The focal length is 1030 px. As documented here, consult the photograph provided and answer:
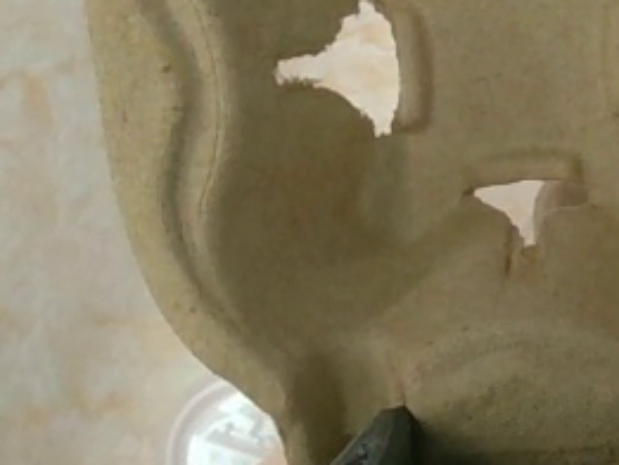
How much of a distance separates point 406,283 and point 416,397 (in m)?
0.022

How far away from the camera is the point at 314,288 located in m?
0.155

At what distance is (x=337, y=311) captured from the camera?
154mm

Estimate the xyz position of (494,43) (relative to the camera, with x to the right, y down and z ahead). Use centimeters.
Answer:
(3.0, -3.1, 16.6)

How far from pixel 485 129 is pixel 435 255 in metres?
0.023

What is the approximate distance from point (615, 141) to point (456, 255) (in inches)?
1.28

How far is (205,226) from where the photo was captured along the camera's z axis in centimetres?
14.5

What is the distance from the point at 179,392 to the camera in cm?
66.9

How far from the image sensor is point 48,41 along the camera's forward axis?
85.9 centimetres

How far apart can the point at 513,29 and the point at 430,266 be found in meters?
0.041

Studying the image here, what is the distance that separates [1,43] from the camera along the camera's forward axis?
0.878m

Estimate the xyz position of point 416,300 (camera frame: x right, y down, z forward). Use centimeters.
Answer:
(1.6, 1.0, 15.6)

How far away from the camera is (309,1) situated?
0.157 m

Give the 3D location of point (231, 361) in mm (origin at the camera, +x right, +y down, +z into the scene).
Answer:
(-10, 18, 146)

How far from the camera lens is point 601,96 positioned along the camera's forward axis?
163 mm

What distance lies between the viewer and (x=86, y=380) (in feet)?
2.300
